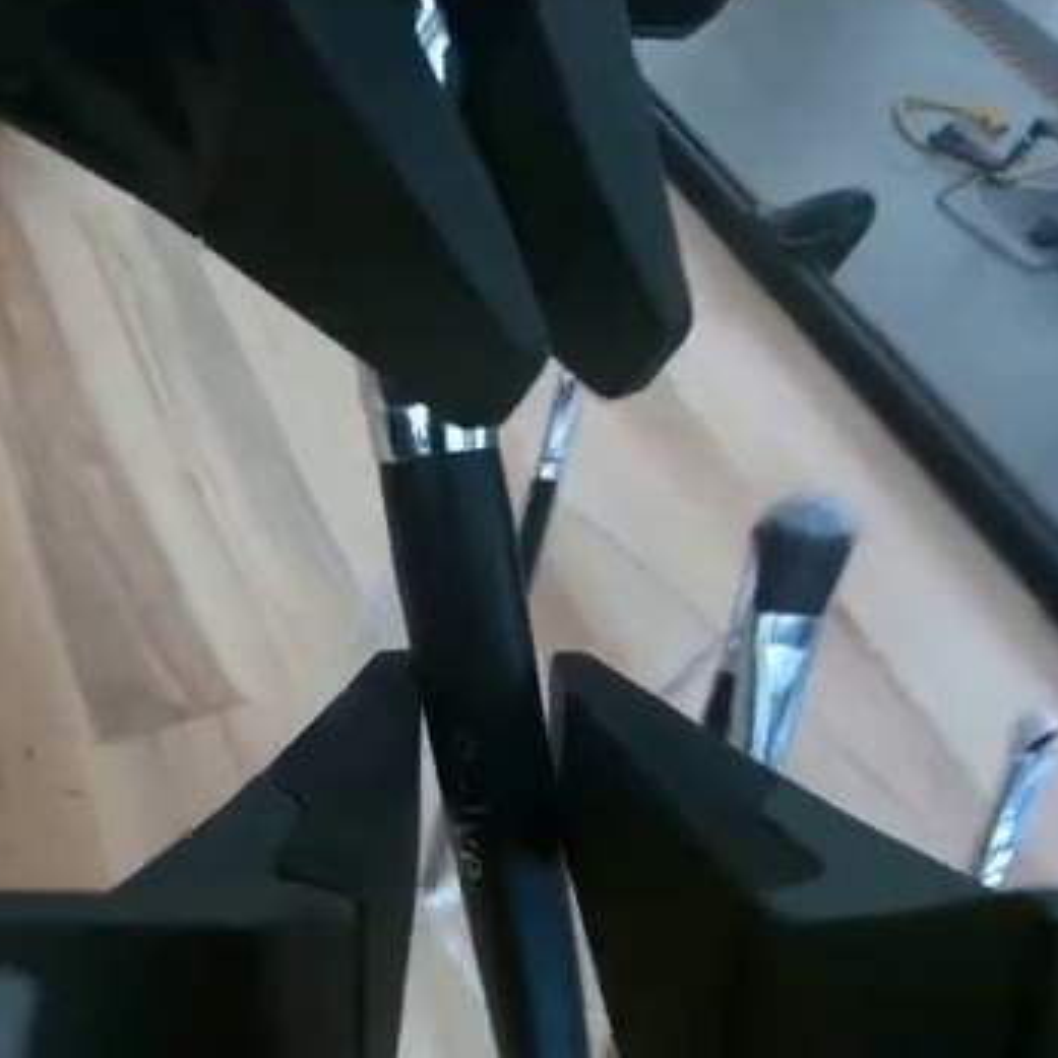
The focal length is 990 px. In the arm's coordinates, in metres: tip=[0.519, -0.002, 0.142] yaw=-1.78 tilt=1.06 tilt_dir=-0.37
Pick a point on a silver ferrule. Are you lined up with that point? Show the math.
Silver ferrule: pixel (559, 403)
Spot straight below the gripper: (486, 679)
Error right in the picture ≈ 0.101 m
Error up in the picture ≈ 0.218 m
Picture right, in the arm's axes = (cos(yaw), sin(yaw)) = (cos(-1.78), sin(-1.78)) = (-0.208, -0.978)
Picture up, in the arm's axes = (-sin(yaw), cos(yaw)) = (0.978, -0.208)
Move = error right · picture right + error up · picture up = 0.101 · (-0.208, -0.978) + 0.218 · (0.978, -0.208) = (0.192, -0.144) m
Target = tip + move = (0.519, -0.002) + (0.192, -0.144) = (0.711, -0.146) m
Distance to move = √(0.192² + (-0.144)²) = 0.240 m
Lined up (within 0.02 m)? 0.240 ≥ 0.02, so no
